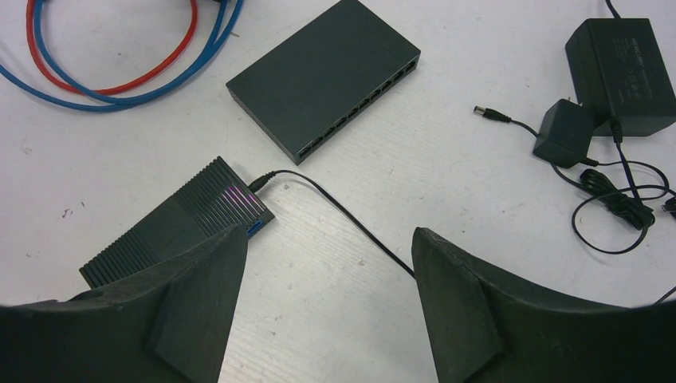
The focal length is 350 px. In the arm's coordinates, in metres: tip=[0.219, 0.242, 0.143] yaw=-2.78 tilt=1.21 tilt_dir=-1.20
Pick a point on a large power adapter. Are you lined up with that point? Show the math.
Large power adapter: at (618, 69)
Spot straight below the gripper: (338, 270)
Error right in the image: about 0.248 m
Error up in the image: about 0.167 m
Image right, in the arm's axes = (cos(yaw), sin(yaw)) = (cos(-2.78), sin(-2.78)) = (-0.935, -0.354)
Image up, in the arm's axes = (-sin(yaw), cos(yaw)) = (0.354, -0.935)
Move = error right * image right + error up * image up = 0.248 * (-0.935, -0.354) + 0.167 * (0.354, -0.935) = (-0.173, -0.244) m
Goal = tip + move = (0.219, 0.242) + (-0.173, -0.244) = (0.046, -0.002) m
Distance to move = sqrt((-0.173)^2 + (-0.244)^2) = 0.299 m
Lined up (within 0.02 m)? 0.299 >= 0.02, so no
